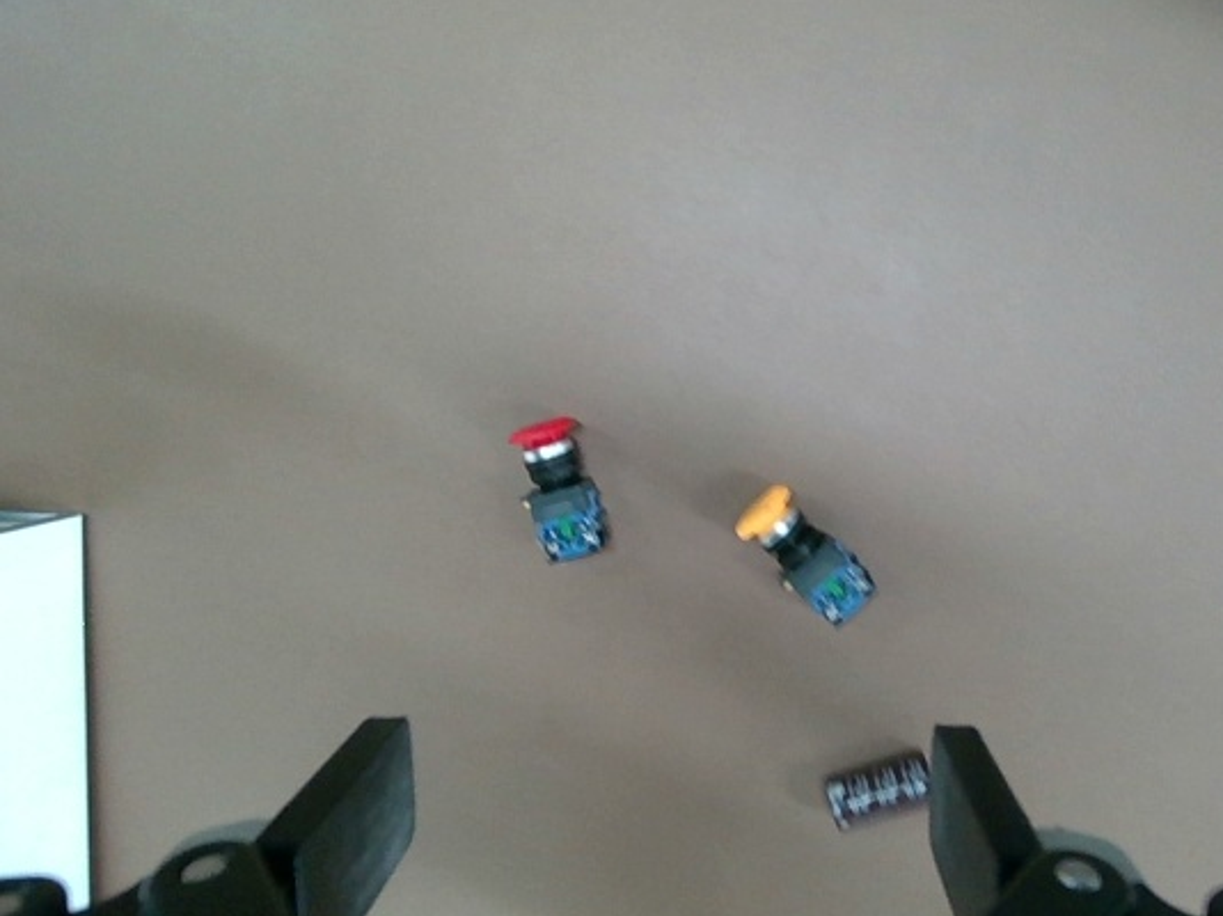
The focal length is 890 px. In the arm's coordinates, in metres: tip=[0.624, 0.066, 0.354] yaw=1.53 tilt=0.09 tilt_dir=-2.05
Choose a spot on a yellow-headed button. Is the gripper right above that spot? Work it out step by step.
Yellow-headed button: at (770, 507)
Where the gripper would land: (762, 479)
Error right in the picture ≈ 0.006 m
Error up in the picture ≈ -0.013 m
Picture right, in the arm's axes = (cos(yaw), sin(yaw)) = (cos(1.53), sin(1.53)) = (0.041, 0.999)
Picture up, in the arm's axes = (-sin(yaw), cos(yaw)) = (-0.999, 0.041)
Move = error right · picture right + error up · picture up = 0.006 · (0.041, 0.999) + (-0.013) · (-0.999, 0.041) = (0.013, 0.005) m
Target = tip + move = (0.624, 0.066) + (0.013, 0.005) = (0.637, 0.071) m
Distance to move = √(0.013² + 0.005²) = 0.014 m
Lined up (within 0.02 m)? 0.014 < 0.02, so yes
